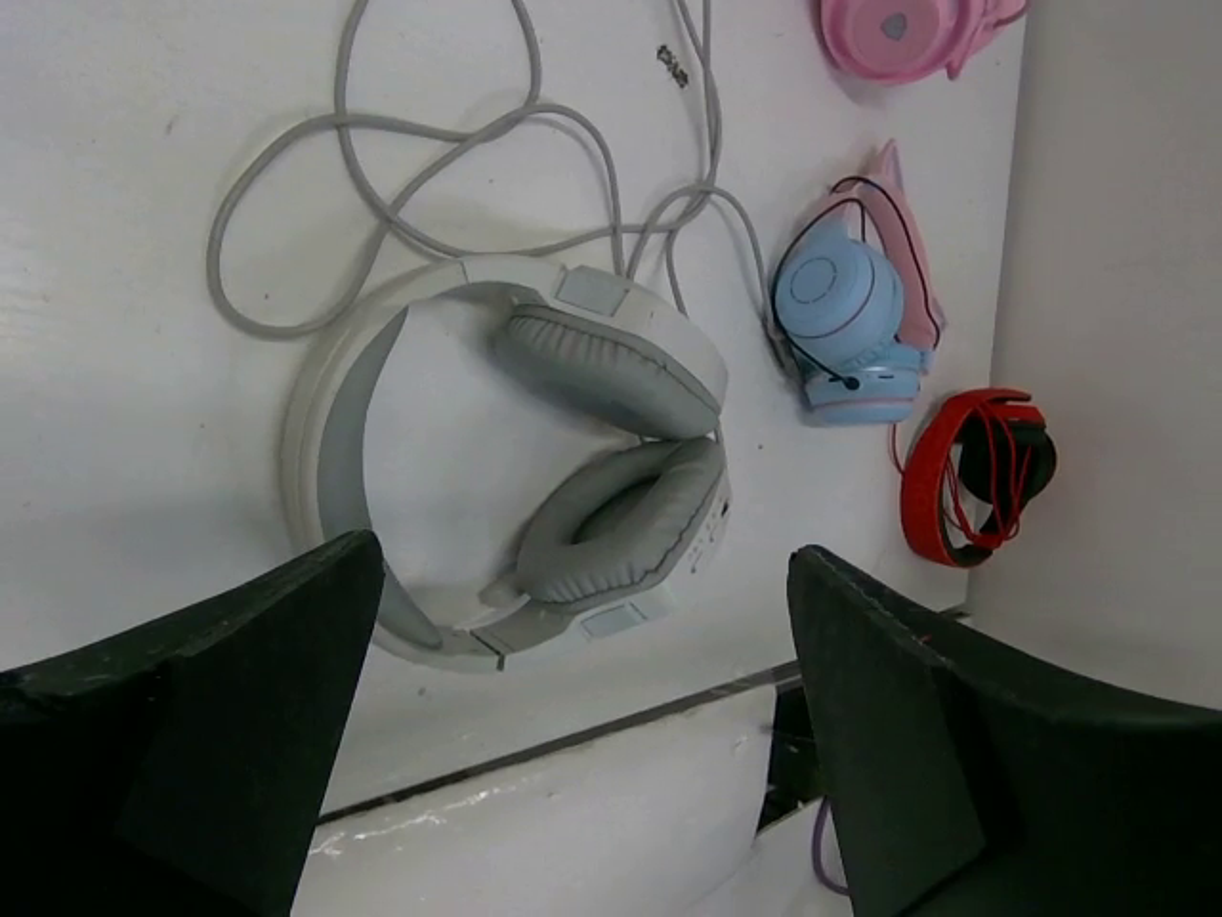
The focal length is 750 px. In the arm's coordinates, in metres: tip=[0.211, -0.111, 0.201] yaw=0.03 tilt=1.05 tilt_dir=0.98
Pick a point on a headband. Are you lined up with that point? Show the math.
Headband: pixel (317, 440)
Where the gripper would land if lowered straight down: (235, 472)
Offset right in the picture: about 0.016 m
Offset up in the picture: about 0.014 m
Picture right, in the arm's axes = (cos(yaw), sin(yaw)) = (cos(0.03), sin(0.03)) = (1.000, 0.030)
Picture up, in the arm's axes = (-sin(yaw), cos(yaw)) = (-0.030, 1.000)
Move = offset right * picture right + offset up * picture up = 0.016 * (1.000, 0.030) + 0.014 * (-0.030, 1.000) = (0.016, 0.014) m
New position = tip + move = (0.211, -0.111) + (0.016, 0.014) = (0.227, -0.097) m
Distance to move = sqrt(0.016^2 + 0.014^2) = 0.021 m
Lined up (within 0.02 m)? 0.021 >= 0.02, so no
